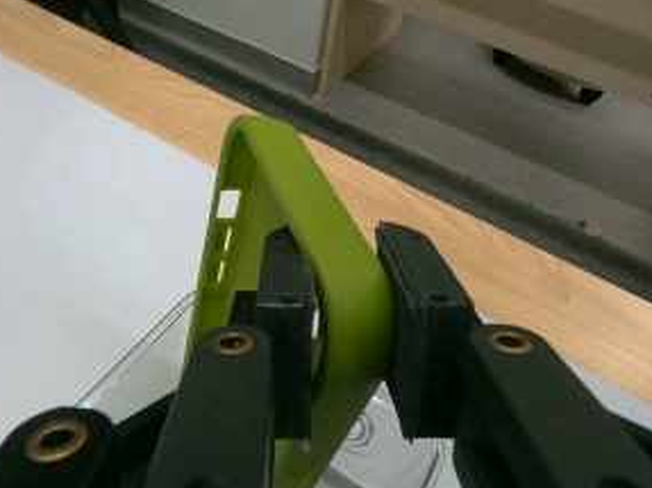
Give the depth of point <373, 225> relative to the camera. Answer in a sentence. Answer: The distance from the camera to point <373, 225> comes out to 342 millimetres.
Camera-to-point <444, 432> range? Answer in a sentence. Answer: In this image, the depth of point <444, 432> is roughly 78 millimetres.
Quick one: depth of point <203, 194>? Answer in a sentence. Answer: The camera is separated from point <203, 194> by 307 millimetres.
